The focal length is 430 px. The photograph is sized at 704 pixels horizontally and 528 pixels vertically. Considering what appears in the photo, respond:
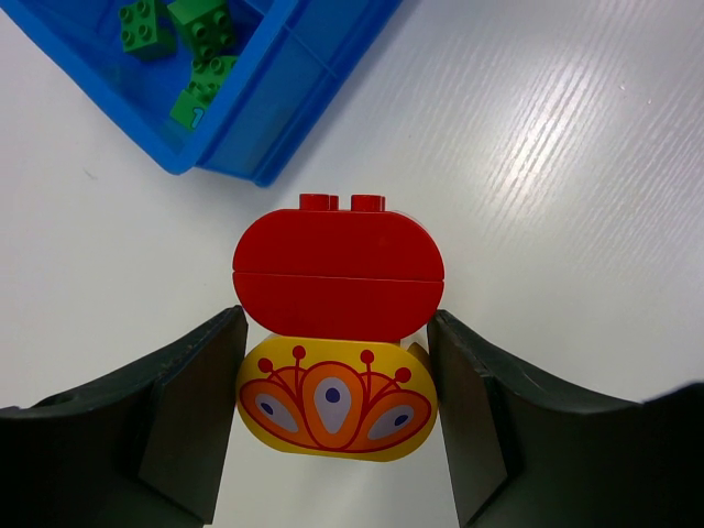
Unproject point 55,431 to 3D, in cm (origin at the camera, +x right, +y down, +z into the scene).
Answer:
(-3.9, 2.1, 5.5)

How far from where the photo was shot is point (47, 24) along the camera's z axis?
0.829ft

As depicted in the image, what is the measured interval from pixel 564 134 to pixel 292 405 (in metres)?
0.198

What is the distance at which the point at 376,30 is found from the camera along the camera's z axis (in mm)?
258

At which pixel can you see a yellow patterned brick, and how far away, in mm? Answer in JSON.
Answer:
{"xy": [336, 409], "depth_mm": 128}

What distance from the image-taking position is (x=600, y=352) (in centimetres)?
22.5

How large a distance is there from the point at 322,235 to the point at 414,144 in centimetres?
15.2

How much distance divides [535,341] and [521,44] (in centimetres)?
16.3

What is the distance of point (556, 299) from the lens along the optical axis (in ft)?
0.760

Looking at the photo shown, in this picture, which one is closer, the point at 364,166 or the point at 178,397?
the point at 178,397

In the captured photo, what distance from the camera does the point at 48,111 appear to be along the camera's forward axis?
1.192 feet

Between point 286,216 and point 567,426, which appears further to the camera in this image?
point 286,216

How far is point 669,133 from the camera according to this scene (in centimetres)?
21.3

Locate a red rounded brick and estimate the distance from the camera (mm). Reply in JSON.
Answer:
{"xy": [338, 270], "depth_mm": 125}

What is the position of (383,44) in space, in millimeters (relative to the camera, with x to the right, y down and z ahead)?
(17, -134, 262)

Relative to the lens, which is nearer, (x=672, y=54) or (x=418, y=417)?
(x=418, y=417)

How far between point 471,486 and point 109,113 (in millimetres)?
245

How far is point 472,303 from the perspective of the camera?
247mm

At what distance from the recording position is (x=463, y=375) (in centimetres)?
10.1
